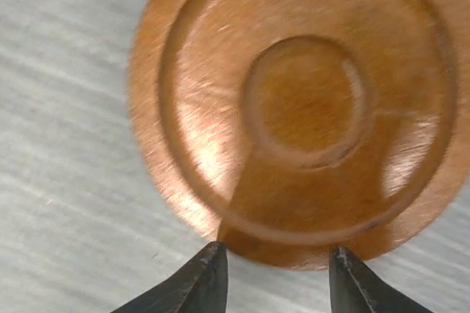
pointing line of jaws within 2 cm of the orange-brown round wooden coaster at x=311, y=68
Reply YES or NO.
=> NO
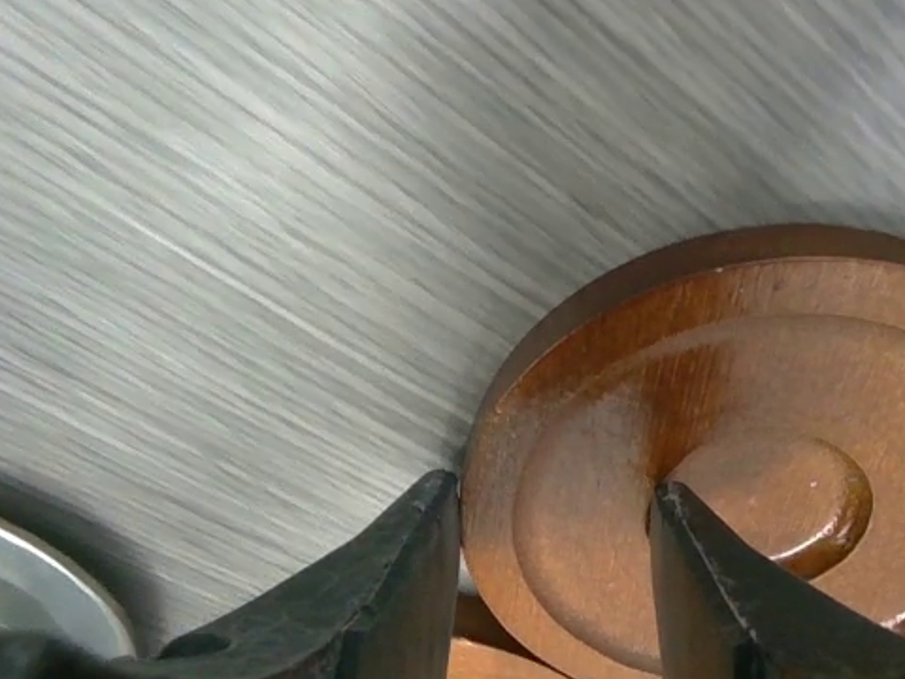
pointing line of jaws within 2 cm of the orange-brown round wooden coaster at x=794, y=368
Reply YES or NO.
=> NO
